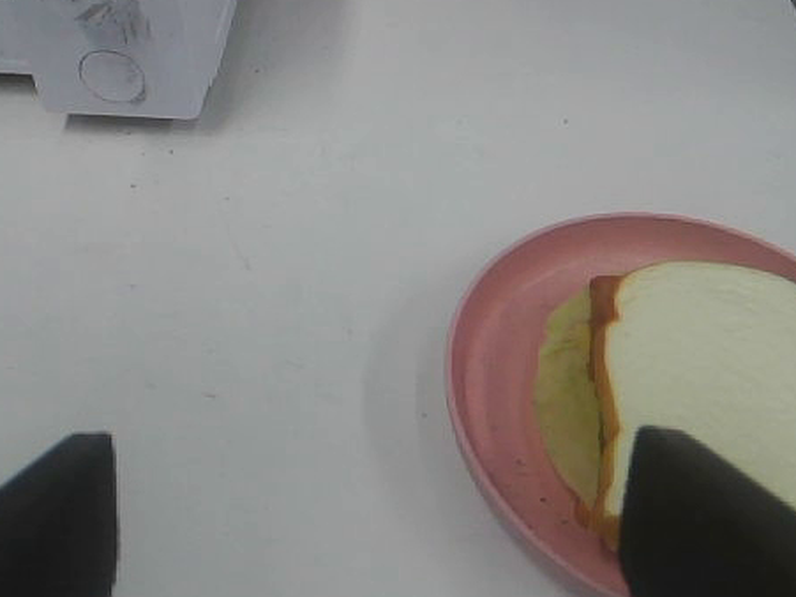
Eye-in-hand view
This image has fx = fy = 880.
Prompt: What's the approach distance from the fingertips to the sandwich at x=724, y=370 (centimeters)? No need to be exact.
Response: about 22 centimeters

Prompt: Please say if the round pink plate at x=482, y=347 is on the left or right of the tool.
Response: right

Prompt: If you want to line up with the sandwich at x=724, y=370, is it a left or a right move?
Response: right

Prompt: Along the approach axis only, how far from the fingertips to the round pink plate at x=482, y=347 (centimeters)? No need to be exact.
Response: about 27 centimeters

